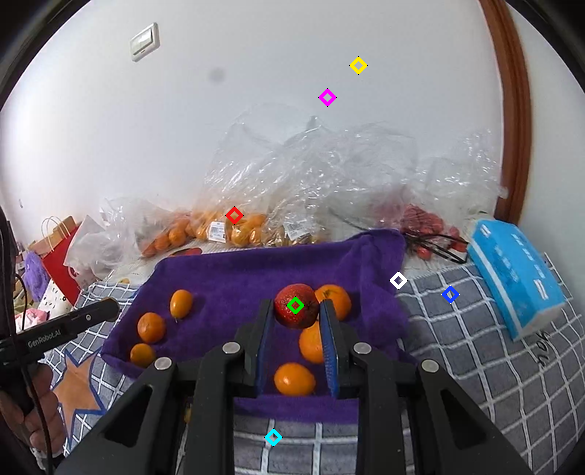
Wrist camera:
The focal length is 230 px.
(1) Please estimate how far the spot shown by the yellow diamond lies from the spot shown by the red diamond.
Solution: It's about 14.6 inches.
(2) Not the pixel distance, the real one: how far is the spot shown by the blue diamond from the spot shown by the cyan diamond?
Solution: My estimate is 9.7 inches.
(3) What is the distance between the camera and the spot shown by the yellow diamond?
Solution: It's 11.6 inches away.
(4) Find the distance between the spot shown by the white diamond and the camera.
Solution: Its depth is about 10.4 inches.
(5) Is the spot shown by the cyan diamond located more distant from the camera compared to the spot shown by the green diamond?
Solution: Yes.
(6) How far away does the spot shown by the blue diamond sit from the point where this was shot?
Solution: Roughly 8.8 inches from the viewpoint.
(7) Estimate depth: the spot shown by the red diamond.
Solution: Roughly 16.0 inches.
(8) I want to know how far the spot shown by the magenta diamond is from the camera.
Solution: Its depth is about 13.4 inches.
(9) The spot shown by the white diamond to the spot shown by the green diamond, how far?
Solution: They're about 8.0 inches apart.
